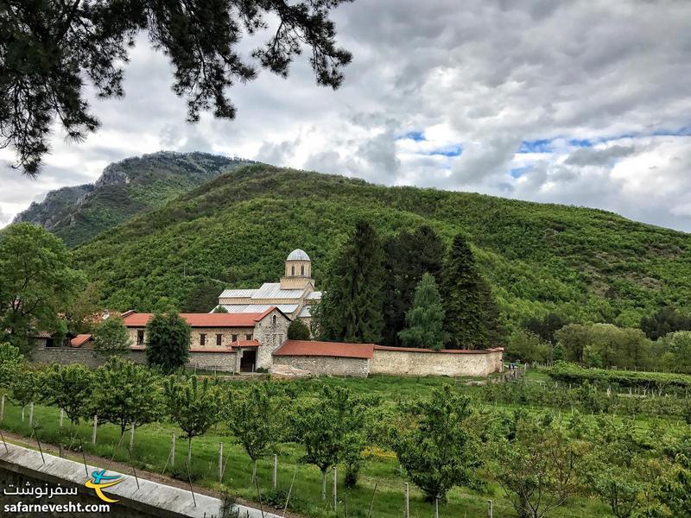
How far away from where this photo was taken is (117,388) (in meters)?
15.3

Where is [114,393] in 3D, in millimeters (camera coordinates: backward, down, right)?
(-15039, 3934, -6767)

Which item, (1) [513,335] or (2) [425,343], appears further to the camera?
(1) [513,335]

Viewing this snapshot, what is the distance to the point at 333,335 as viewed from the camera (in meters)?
39.2

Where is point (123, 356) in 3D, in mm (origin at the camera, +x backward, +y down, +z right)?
(-33469, 6333, -14440)

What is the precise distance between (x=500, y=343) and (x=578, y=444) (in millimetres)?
40818

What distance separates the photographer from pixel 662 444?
16.1m

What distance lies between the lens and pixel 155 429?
1948 cm

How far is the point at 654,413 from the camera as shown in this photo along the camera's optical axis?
91.4ft

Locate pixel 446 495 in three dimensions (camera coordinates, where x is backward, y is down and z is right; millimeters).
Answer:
(-12570, 5804, 2463)

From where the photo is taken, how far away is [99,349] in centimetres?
3250

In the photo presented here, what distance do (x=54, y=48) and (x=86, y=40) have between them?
1.11m

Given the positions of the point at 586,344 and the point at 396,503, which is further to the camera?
the point at 586,344

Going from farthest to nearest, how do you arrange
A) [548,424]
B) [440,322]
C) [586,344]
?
[586,344], [440,322], [548,424]

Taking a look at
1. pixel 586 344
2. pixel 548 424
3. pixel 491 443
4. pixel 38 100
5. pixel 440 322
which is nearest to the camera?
pixel 38 100

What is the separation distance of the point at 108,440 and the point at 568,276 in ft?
250

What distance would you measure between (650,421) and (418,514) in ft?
55.6

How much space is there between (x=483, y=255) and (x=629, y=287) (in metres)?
21.9

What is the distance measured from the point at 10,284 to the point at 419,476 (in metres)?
28.8

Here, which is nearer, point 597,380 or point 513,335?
point 597,380

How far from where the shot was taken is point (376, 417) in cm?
1820

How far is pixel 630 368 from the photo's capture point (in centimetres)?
4669

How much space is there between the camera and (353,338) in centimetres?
3809
